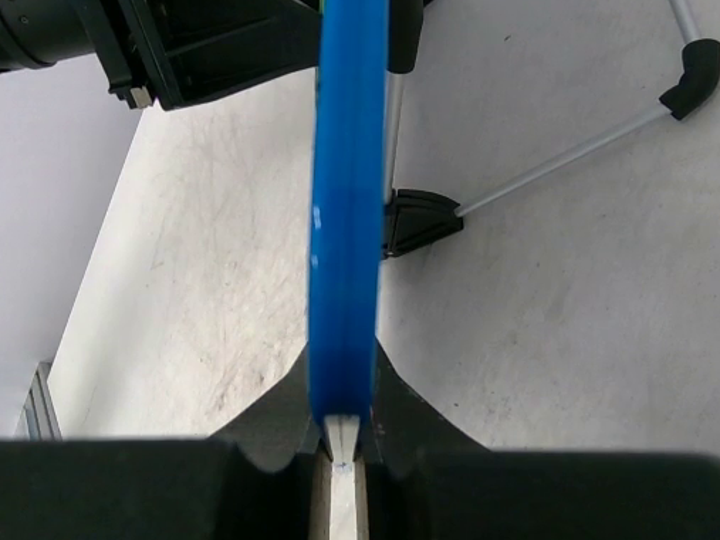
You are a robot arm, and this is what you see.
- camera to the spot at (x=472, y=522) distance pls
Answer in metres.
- 0.030 m
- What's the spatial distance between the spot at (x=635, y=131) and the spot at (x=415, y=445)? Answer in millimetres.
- 174 mm
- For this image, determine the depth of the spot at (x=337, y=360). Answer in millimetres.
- 70 mm
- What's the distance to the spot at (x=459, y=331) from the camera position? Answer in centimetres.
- 23.9 cm
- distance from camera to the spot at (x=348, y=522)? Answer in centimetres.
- 25.8 cm
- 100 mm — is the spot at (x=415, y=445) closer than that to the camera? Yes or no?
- yes
